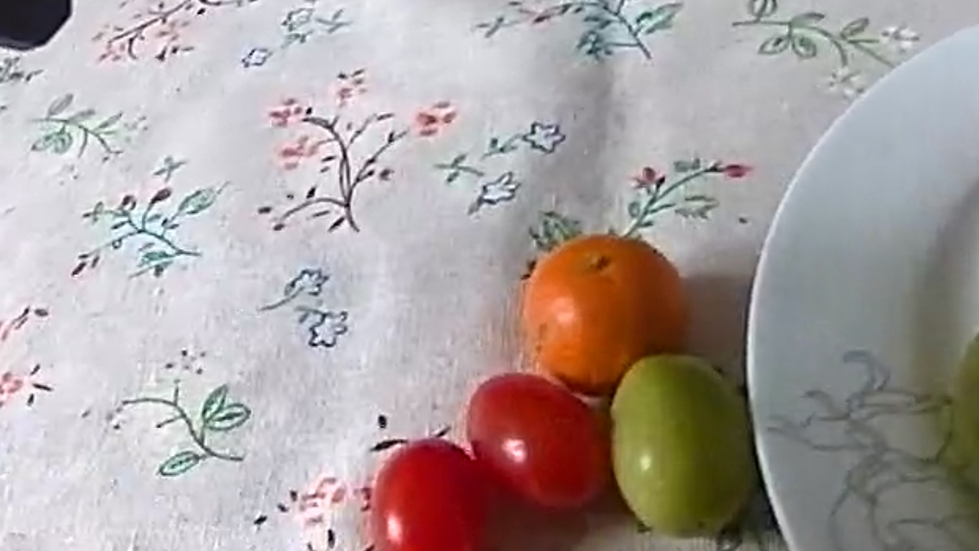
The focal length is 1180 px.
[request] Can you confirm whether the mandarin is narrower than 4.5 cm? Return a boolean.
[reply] True
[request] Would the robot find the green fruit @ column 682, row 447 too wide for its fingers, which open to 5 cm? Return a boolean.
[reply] False
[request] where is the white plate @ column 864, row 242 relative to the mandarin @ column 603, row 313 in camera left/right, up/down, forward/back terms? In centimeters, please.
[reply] 5.1 to the right / 1.3 up / 0.5 forward
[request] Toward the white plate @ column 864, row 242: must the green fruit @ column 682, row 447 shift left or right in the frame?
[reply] right
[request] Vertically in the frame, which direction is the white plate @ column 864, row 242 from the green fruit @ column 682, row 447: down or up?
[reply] up
